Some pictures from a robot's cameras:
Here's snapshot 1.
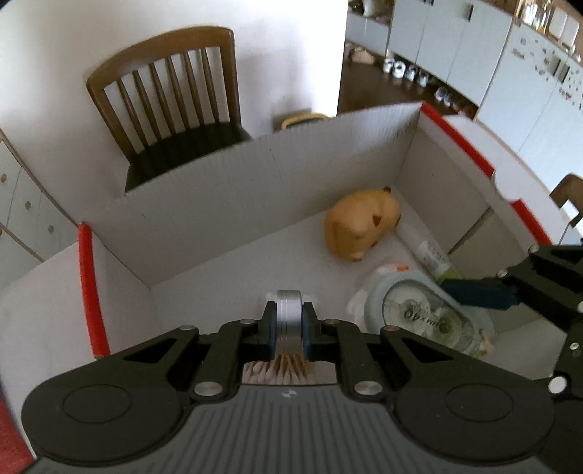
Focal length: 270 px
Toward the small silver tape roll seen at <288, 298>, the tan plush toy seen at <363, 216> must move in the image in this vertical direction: down.
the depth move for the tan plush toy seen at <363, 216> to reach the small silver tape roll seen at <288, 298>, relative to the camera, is closer
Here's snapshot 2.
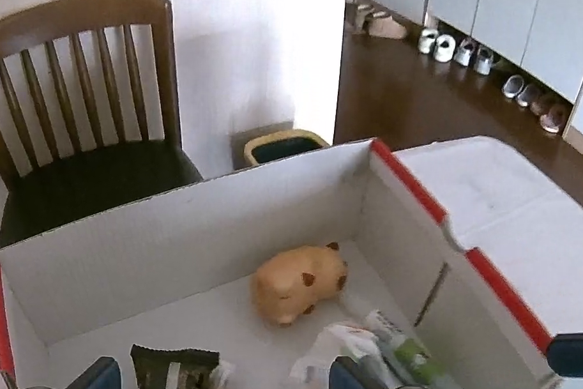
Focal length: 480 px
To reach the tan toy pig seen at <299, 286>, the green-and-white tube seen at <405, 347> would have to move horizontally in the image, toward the left.
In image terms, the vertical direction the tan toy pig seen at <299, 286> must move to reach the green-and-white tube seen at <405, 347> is down.
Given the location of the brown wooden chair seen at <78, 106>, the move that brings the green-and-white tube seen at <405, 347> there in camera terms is 44.6 centimetres to the left, 38.5 centimetres up and 66.7 centimetres forward.
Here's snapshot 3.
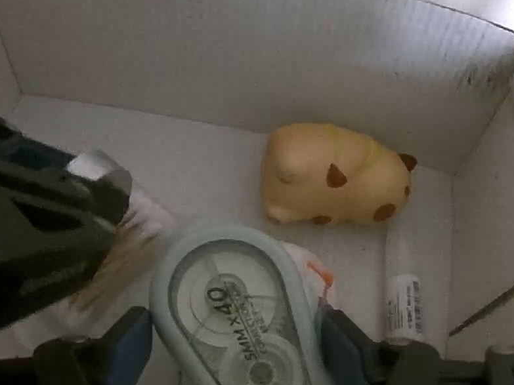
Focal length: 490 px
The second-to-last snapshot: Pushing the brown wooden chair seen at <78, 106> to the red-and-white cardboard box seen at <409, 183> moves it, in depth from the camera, closer
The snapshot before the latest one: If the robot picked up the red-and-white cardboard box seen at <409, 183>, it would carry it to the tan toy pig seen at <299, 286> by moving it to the left in the frame.
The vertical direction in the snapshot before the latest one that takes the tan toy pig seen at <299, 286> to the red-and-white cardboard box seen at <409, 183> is up.
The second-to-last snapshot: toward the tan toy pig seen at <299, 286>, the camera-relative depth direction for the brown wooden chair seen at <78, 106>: closer
